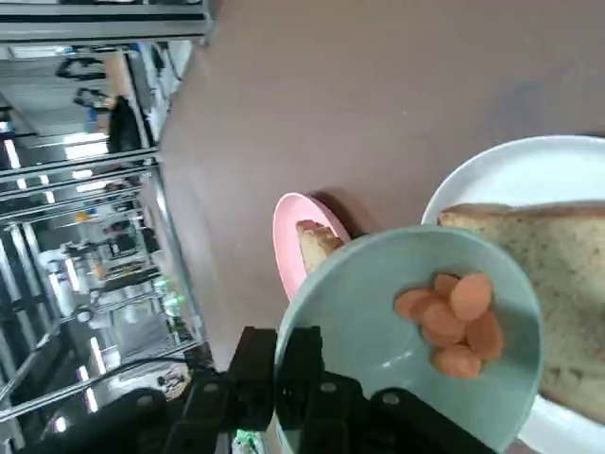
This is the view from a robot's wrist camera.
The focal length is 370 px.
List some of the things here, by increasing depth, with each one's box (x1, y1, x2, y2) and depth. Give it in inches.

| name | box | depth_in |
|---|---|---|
| orange carrot slice | [450, 273, 493, 322] | 6.4 |
| orange carrot slice | [465, 310, 504, 360] | 6.5 |
| orange carrot slice | [432, 345, 481, 378] | 6.7 |
| orange carrot slice | [421, 302, 465, 339] | 6.7 |
| orange carrot slice | [433, 273, 459, 300] | 6.8 |
| bread slice | [439, 204, 605, 421] | 6.8 |
| orange carrot slice | [410, 295, 443, 323] | 6.9 |
| orange carrot slice | [422, 326, 463, 347] | 7.0 |
| orange carrot slice | [394, 288, 433, 319] | 7.0 |
| white plate | [422, 136, 605, 454] | 7.3 |
| bread slice | [297, 219, 343, 273] | 14.0 |
| pink bowl | [273, 193, 351, 301] | 17.7 |

